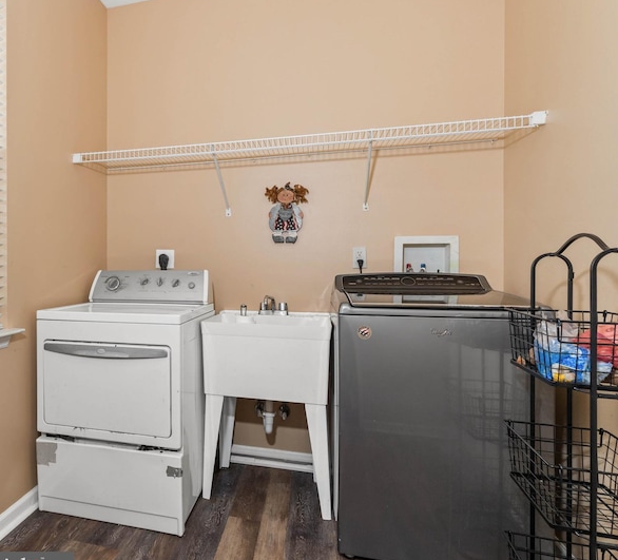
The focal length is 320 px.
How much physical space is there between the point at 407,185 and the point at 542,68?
0.71m

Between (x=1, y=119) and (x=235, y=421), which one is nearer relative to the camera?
(x=1, y=119)

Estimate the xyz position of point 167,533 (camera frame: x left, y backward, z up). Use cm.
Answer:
(61, -142, -109)

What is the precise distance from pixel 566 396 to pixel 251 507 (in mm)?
1457

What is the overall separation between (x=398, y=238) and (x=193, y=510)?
1691 mm

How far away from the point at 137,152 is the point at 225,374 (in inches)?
58.5

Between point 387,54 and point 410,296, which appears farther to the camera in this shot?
point 387,54

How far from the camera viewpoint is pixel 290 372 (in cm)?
145

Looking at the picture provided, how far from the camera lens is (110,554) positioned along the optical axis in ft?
4.30

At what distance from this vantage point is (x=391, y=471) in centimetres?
120

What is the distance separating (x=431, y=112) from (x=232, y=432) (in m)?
2.12

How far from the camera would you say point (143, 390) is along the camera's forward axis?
139 centimetres

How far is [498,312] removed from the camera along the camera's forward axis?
1.14m

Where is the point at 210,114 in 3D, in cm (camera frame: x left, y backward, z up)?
(59, -194, 99)

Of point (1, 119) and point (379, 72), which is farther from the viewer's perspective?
point (379, 72)

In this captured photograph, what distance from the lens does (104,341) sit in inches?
55.9

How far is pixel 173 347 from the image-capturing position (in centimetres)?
137

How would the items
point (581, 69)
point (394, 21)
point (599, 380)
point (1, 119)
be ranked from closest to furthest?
point (599, 380)
point (581, 69)
point (1, 119)
point (394, 21)

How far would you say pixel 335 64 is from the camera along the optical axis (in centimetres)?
181

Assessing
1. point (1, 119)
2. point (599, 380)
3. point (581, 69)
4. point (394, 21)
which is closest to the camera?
point (599, 380)

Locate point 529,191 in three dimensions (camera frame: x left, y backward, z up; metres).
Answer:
(-0.99, -1.44, 0.40)

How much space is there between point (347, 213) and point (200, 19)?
58.2 inches

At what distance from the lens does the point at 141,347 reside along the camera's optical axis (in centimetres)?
138
